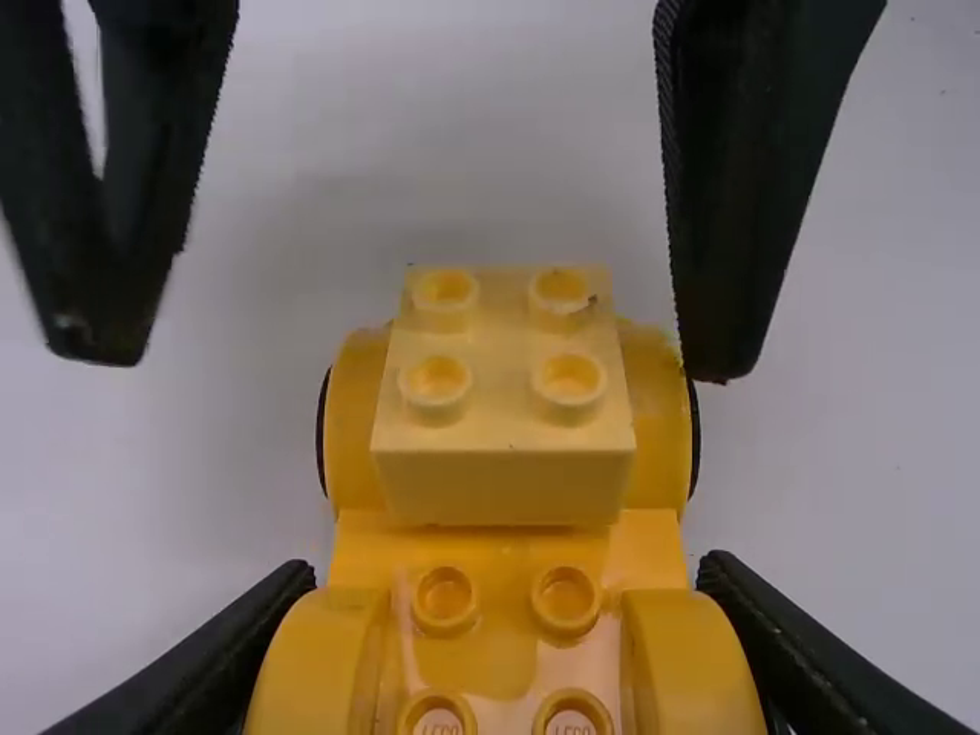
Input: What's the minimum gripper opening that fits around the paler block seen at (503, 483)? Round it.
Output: about 3 cm
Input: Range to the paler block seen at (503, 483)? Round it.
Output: about 8 cm
